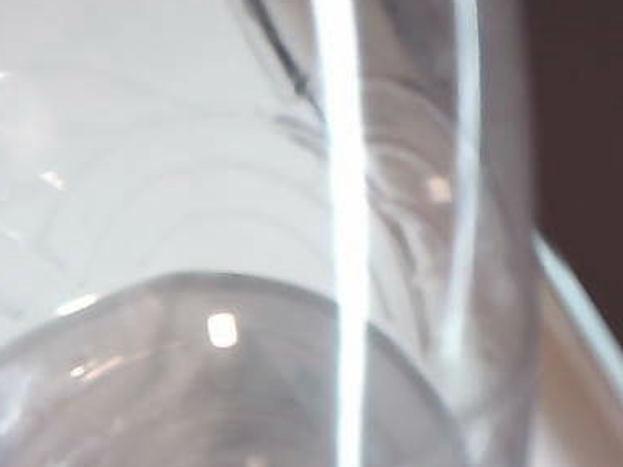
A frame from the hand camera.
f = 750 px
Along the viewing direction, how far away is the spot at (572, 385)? 472 millimeters
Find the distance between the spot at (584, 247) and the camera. 463 millimeters
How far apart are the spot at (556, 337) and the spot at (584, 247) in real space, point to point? 62 millimeters
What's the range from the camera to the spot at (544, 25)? 431 millimeters
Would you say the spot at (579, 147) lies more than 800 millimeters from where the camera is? no
